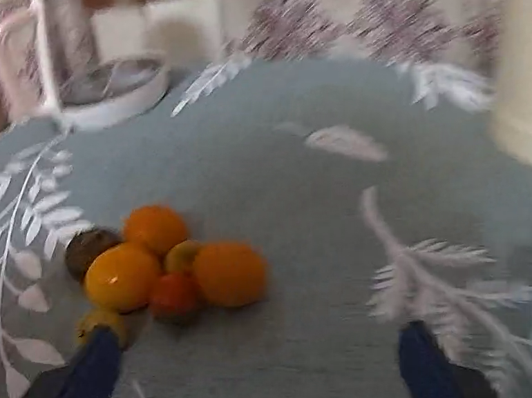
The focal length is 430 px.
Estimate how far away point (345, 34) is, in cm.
54.5
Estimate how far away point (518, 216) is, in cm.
25.2
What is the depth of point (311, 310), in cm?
22.1
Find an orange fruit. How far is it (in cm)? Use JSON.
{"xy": [230, 274], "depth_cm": 21.6}
